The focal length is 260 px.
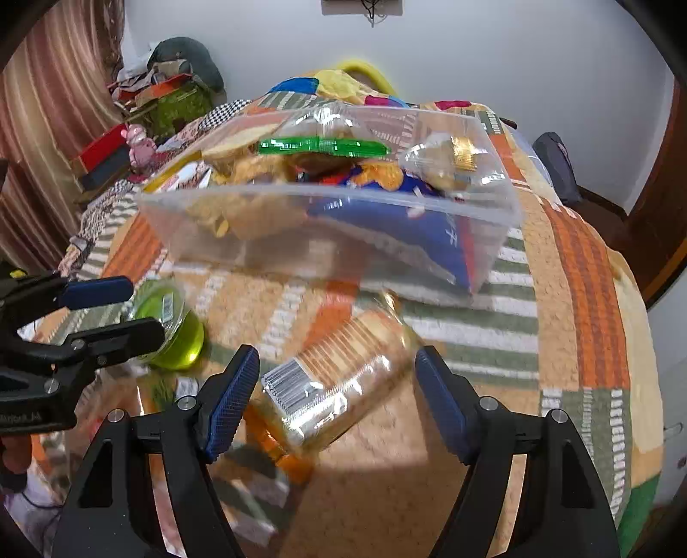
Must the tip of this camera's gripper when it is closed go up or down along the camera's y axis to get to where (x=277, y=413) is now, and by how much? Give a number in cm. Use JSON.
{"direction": "down", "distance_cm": 2.0}

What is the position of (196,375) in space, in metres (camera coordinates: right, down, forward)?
(-0.084, 0.054, 0.138)

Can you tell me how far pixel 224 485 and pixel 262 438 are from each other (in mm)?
38

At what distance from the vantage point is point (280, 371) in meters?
0.12

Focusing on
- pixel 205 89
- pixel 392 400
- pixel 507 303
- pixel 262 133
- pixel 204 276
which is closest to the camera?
pixel 392 400

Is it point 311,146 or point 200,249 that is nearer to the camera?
point 311,146

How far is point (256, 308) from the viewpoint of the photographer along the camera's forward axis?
165 millimetres

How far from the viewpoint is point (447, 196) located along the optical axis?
0.13 meters

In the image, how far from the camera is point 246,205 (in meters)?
0.14

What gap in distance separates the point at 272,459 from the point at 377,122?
0.873ft

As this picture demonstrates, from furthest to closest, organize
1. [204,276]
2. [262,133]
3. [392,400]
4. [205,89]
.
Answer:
[205,89] → [262,133] → [204,276] → [392,400]

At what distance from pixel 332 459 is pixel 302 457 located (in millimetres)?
14

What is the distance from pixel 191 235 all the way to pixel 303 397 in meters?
0.15

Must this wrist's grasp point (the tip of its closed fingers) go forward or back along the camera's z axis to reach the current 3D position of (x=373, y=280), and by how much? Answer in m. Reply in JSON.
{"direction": "forward", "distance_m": 0.035}

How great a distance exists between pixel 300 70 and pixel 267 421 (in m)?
1.67

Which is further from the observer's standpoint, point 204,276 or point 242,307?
point 204,276

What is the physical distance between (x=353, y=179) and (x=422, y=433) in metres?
0.15

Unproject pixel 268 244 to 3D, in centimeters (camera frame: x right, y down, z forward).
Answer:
(-4.2, -2.6, 16.2)

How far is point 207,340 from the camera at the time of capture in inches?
5.98

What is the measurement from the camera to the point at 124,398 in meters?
0.12

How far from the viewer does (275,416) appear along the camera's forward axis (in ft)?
0.35

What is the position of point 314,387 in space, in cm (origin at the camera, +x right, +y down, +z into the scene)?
(-0.9, 4.5, 11.0)

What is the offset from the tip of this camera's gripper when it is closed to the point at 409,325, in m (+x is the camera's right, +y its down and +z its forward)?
(0.041, -0.013, 0.020)

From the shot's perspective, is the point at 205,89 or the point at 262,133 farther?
the point at 205,89

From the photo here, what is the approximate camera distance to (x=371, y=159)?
0.521 feet

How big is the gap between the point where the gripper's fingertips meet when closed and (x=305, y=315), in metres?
0.04

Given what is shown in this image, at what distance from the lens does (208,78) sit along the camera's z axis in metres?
1.14
